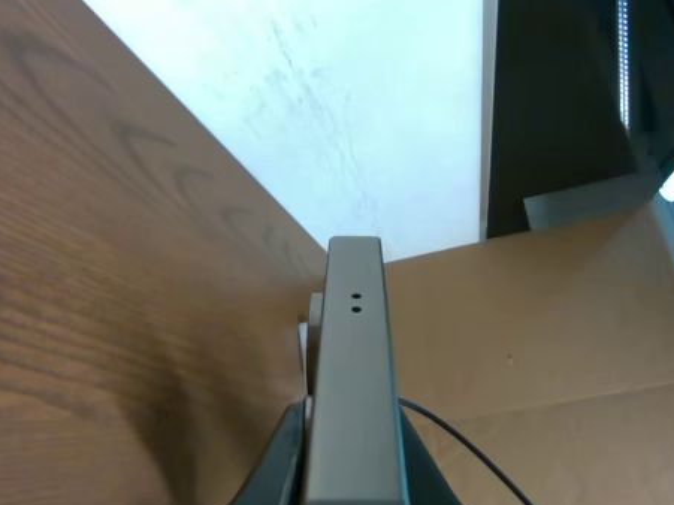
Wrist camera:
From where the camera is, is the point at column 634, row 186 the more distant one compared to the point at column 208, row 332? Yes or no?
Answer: yes
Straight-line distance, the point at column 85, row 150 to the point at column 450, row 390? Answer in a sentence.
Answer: My estimate is 945 mm.
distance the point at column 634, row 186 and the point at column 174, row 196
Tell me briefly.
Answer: Roughly 1073 mm.
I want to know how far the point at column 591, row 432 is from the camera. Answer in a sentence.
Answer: The point at column 591, row 432 sits about 992 mm away.
